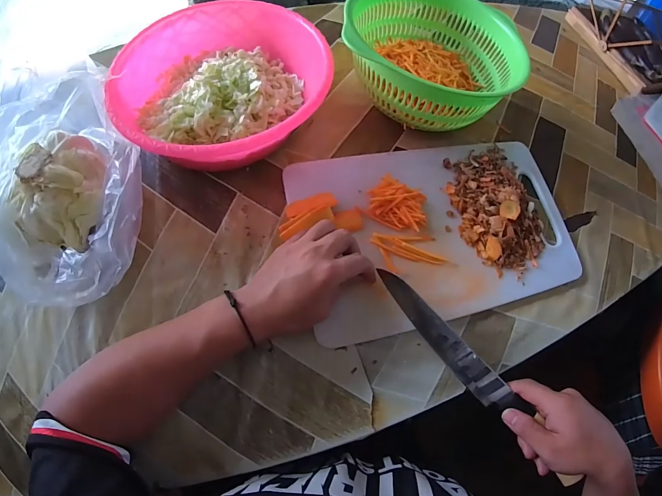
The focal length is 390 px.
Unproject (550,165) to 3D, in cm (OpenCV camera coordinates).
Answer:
(31.1, -11.3, 47.3)

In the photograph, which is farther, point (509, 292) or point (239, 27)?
point (239, 27)

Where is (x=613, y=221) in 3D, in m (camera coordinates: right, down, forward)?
(0.414, -0.033, 0.456)

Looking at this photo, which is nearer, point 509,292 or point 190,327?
point 190,327

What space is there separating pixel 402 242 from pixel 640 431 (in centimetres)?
59.8

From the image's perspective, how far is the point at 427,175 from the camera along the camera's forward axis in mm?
428

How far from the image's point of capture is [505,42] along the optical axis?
1.335 ft

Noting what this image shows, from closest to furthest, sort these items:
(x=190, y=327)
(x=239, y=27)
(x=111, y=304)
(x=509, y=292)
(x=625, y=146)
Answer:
(x=190, y=327)
(x=111, y=304)
(x=509, y=292)
(x=239, y=27)
(x=625, y=146)

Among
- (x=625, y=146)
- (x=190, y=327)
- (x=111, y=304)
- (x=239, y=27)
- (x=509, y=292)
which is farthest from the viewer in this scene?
(x=625, y=146)

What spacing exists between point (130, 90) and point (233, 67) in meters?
0.126

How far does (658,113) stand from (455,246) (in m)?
0.604

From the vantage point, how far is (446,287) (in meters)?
0.379

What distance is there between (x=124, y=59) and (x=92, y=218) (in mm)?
186

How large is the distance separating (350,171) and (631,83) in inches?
27.05

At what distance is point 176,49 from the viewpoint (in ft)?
1.393

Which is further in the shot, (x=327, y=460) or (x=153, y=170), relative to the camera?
(x=153, y=170)

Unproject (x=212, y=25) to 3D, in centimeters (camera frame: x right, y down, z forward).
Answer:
(-15.6, -28.6, 42.4)

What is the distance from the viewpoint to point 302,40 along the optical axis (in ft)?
1.333

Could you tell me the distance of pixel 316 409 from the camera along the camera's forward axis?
1.080 ft

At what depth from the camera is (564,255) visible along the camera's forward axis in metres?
0.410

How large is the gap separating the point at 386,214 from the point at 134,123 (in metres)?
0.290

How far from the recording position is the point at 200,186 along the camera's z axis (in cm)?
40.2

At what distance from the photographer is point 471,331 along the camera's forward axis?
37.4 cm
